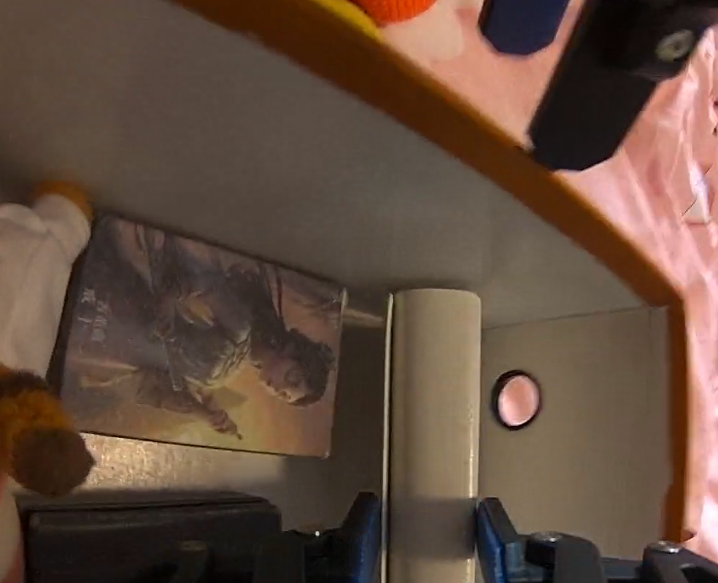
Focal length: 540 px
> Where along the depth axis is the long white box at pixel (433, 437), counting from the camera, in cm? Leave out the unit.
13
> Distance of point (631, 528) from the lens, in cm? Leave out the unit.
17
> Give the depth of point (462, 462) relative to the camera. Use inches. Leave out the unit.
5
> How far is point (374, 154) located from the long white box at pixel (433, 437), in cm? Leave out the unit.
7
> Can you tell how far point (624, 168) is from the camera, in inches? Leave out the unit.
12
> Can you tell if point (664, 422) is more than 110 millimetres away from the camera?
yes
